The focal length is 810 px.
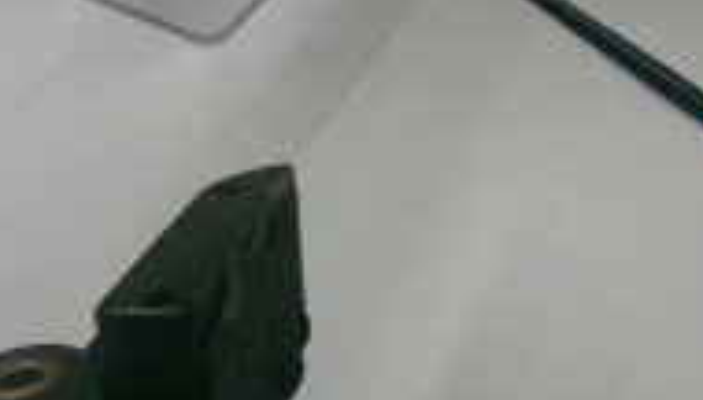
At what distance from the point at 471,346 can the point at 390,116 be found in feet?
0.278

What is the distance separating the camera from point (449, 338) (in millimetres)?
212

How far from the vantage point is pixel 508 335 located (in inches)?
8.35

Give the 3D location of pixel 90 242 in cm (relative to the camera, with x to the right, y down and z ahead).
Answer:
(-7.0, 1.2, 23.3)

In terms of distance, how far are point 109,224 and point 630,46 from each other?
178mm

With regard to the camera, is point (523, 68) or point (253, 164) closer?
point (253, 164)

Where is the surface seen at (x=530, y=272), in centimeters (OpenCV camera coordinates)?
(5.1, 2.0, 22.4)

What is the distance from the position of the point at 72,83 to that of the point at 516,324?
0.159m

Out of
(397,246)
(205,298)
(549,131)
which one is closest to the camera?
(205,298)

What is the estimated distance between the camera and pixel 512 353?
0.208 metres

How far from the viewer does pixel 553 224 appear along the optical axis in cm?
23.4

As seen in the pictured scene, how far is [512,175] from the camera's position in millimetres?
245

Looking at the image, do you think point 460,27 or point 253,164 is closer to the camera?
point 253,164

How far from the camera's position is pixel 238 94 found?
26.7cm

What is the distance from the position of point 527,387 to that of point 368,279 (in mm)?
53

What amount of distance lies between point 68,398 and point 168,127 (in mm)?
191

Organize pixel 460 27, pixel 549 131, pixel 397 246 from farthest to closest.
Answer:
1. pixel 460 27
2. pixel 549 131
3. pixel 397 246

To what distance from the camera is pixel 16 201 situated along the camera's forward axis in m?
0.242

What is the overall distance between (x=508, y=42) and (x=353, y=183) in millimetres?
83

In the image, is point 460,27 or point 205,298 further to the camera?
point 460,27

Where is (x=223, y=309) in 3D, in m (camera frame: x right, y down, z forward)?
(-0.012, 0.011, 0.082)

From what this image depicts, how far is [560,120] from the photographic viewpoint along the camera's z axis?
0.852 ft

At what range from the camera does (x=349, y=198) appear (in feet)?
0.791
